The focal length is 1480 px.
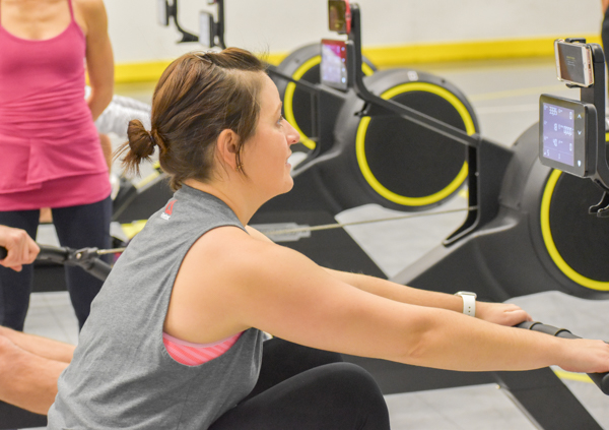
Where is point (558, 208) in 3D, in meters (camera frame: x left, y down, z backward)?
(-0.83, -0.02, -4.81)

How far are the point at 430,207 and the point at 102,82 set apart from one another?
3.14 metres

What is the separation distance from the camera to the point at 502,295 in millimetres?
5016

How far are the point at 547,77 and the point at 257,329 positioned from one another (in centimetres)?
1543

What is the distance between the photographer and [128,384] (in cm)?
232

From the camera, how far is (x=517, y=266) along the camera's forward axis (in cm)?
492

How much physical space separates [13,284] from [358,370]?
1.90 meters

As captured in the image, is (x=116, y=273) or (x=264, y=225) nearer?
(x=116, y=273)

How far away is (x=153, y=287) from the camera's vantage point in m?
2.34

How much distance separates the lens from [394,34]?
2020 centimetres

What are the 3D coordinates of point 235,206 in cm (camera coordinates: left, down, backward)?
(12, -1, -255)

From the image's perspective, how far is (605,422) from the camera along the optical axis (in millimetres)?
4363

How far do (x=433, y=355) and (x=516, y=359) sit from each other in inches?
6.5

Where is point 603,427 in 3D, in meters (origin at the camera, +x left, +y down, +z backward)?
(-0.87, 0.62, -4.30)

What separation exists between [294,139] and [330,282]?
1.46ft

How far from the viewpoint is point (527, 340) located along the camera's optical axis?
8.14 feet

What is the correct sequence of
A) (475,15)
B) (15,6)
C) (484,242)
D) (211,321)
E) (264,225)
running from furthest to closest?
(475,15) > (264,225) > (484,242) > (15,6) > (211,321)

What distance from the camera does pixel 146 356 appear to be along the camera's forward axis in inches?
90.1

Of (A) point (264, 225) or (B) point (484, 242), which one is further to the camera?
(A) point (264, 225)

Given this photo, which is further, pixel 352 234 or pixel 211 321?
pixel 352 234

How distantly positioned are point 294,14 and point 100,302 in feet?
56.8

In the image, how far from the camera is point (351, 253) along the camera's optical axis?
21.2ft

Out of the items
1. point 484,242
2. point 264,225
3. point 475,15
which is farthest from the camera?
point 475,15
